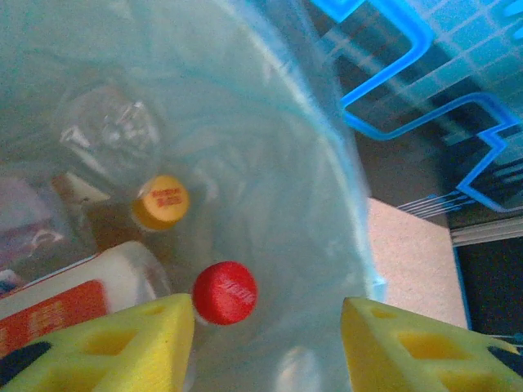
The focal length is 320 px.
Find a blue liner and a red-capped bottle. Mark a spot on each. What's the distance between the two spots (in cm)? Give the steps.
Blue liner: pixel (278, 147), depth ≈ 15.0 cm
Red-capped bottle: pixel (225, 292), depth ≈ 15.3 cm
Offset across the image ≈ 7.4 cm
Depth offset = 15.3 - 15.0 = 0.3 cm
Straight-line distance = √(offset across the image² + depth offset²) = √(7.4² + 0.3²) = 7.4 cm
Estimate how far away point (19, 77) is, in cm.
15.5
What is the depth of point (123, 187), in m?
0.18
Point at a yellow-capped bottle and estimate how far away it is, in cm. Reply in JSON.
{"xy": [161, 202], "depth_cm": 18.4}
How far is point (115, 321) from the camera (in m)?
0.07
